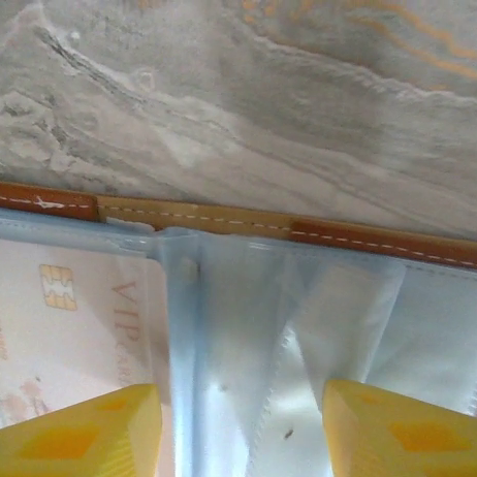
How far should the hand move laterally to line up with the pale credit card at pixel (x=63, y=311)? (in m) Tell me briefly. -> Approximately 0.046 meters left.
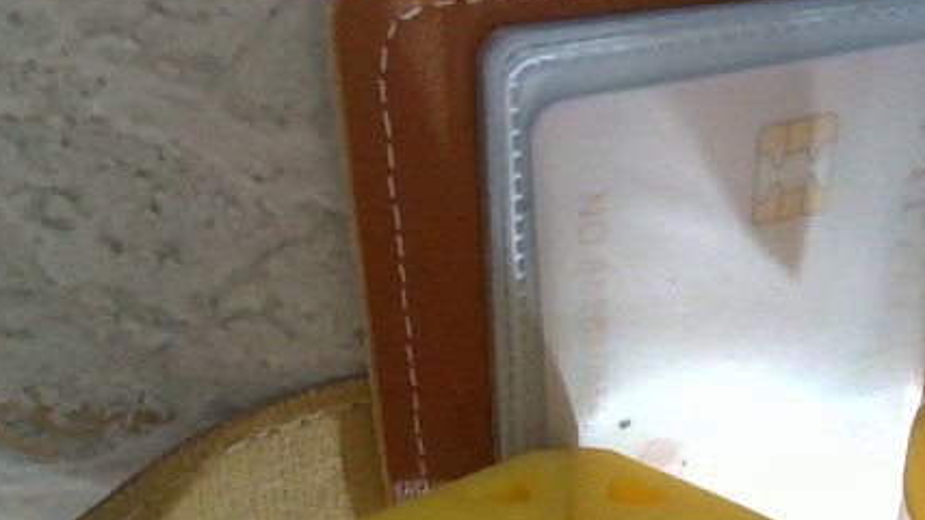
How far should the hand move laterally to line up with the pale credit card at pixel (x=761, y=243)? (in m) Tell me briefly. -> Approximately 0.020 meters right.
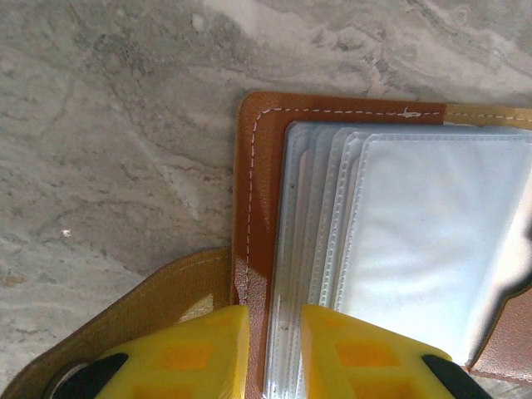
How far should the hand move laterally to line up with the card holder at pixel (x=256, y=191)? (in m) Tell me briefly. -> Approximately 0.005 meters left.
